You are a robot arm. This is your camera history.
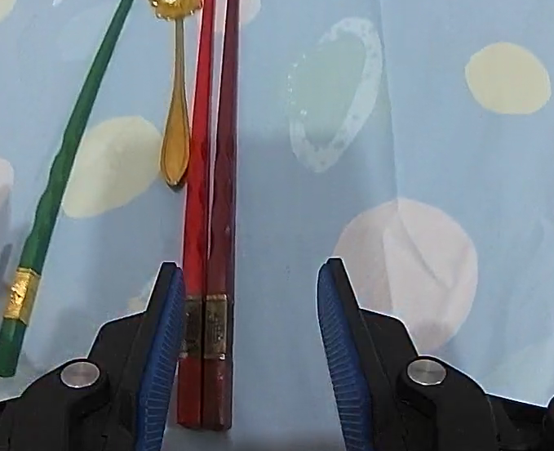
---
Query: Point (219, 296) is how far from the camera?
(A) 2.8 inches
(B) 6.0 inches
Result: B
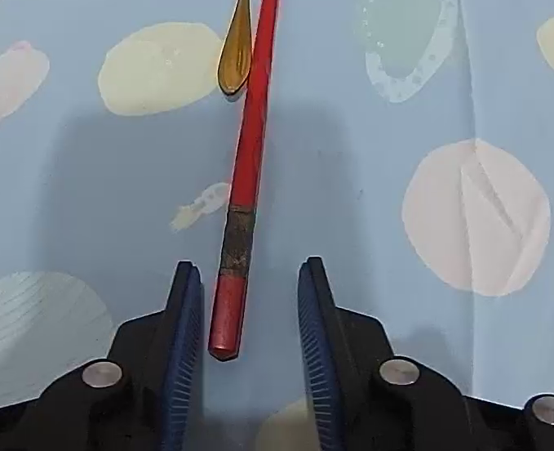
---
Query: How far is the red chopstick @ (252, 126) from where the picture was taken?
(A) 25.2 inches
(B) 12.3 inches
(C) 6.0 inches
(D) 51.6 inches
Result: C
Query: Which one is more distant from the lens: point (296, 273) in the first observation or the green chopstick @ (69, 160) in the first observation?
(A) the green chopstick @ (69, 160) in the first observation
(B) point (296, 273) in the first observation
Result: A
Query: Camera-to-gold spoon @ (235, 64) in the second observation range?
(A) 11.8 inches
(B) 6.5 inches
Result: B
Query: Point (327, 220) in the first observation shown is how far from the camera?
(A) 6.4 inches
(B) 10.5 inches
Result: A
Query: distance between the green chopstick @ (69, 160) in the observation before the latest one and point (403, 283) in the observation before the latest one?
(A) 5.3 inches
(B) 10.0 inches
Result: A
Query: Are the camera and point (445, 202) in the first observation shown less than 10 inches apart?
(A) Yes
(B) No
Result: A
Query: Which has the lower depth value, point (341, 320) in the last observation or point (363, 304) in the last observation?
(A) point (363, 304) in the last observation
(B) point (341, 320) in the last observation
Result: B
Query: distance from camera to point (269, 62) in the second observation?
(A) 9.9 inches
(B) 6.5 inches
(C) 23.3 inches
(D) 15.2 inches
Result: B
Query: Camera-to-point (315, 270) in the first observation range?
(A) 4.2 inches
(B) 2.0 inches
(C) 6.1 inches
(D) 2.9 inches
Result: C
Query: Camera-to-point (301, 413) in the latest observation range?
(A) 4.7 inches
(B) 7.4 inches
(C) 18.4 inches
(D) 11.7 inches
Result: A
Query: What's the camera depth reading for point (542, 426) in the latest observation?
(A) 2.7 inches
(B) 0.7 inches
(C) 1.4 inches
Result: A
